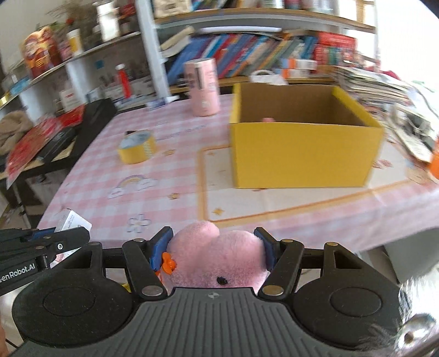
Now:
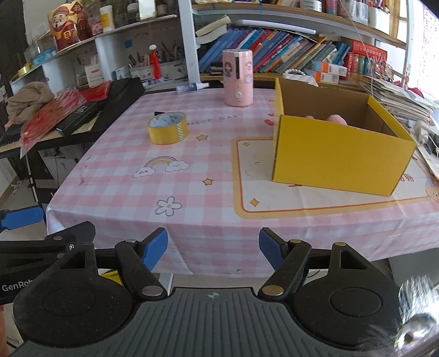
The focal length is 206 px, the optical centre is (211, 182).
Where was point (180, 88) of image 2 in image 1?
[150, 104]
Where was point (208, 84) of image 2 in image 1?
[177, 97]
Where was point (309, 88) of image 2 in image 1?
[269, 89]
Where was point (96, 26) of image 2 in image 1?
[66, 51]
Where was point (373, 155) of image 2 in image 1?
[337, 149]
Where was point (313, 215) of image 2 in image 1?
[279, 218]
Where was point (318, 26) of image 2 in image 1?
[282, 23]
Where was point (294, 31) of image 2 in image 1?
[258, 32]
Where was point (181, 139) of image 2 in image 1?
[150, 156]
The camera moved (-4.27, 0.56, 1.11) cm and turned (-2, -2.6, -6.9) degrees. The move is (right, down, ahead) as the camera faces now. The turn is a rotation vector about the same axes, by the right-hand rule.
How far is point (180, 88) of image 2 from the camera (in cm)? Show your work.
In image 1: (150, 104)
Lens distortion: too large to triangulate
Estimated depth ≈ 65.6 cm
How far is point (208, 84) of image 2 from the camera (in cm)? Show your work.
In image 1: (177, 97)
Lens distortion: too large to triangulate
Estimated depth ≈ 68.2 cm
